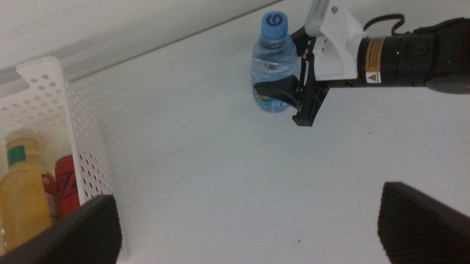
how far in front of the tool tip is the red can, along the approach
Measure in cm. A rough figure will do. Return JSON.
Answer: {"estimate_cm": 27}
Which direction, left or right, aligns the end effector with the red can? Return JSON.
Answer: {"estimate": "left"}
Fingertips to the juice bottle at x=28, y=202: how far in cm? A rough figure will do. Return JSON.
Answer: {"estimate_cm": 40}
